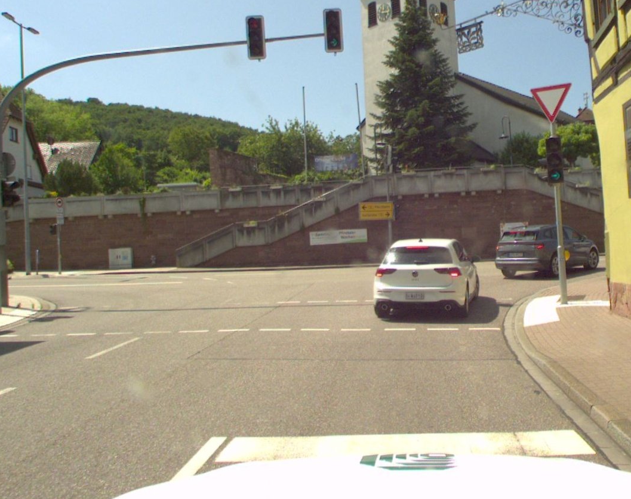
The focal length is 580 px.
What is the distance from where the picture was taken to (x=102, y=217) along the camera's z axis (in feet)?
132

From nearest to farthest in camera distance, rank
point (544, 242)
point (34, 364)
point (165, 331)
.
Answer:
point (34, 364)
point (165, 331)
point (544, 242)

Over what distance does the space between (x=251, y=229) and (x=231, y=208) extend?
377cm

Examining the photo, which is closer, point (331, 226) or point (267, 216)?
point (331, 226)

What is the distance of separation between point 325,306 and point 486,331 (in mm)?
4701

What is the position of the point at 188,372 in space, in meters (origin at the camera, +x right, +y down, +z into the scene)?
(-1.41, 1.40, 7.10)

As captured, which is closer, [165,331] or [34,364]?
[34,364]

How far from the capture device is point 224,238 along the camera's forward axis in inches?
1435

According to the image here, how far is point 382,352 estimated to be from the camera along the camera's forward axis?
7.63 m

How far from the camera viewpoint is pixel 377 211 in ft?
113

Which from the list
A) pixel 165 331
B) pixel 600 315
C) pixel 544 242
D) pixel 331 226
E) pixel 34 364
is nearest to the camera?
pixel 34 364

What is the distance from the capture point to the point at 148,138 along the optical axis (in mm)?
77486

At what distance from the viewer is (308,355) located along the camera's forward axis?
7.61 metres

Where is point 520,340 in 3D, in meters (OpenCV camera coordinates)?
(2.94, 1.27, 7.88)

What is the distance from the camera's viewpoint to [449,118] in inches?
1594

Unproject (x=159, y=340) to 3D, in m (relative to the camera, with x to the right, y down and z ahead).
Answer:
(-2.33, 1.38, 9.51)

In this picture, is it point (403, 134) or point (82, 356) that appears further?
point (403, 134)

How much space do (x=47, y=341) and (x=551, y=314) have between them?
8357 millimetres

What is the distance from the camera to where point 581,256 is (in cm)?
1792

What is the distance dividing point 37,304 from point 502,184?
1004 inches

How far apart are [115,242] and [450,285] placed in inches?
1336

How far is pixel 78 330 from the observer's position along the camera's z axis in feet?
36.9

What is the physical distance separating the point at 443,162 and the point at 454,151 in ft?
3.66
